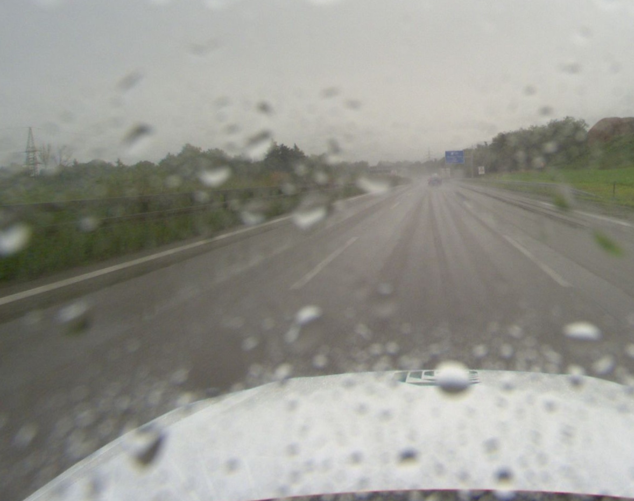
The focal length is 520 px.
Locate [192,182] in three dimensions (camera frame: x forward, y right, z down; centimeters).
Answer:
(1752, -375, -220)

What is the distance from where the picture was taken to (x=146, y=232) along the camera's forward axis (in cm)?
1329

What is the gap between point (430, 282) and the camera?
7.53 m

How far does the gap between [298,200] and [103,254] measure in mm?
15315

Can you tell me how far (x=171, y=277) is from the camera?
9.07 meters

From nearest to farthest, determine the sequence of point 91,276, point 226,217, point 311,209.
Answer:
point 91,276 → point 226,217 → point 311,209

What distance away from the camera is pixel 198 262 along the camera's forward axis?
10.3 meters

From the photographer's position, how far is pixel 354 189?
43.8 m

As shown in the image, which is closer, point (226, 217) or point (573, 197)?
point (226, 217)

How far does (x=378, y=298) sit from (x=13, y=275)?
616cm

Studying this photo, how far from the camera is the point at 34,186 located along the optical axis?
44.7 ft

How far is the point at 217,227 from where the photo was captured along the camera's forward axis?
16417mm

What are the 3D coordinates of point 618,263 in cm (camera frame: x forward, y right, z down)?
(794, 498, 25)

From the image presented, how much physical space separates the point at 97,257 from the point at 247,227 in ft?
19.0

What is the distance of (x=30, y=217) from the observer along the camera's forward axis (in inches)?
431

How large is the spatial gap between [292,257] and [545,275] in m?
4.93

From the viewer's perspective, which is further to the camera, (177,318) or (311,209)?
(311,209)

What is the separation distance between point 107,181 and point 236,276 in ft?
21.1

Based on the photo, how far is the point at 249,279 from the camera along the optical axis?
8425 millimetres

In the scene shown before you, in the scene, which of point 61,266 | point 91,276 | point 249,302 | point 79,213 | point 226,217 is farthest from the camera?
point 226,217

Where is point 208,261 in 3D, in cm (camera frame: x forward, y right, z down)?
(1060, -191, 14)

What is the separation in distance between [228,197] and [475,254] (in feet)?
38.7

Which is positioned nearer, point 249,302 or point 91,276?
point 249,302
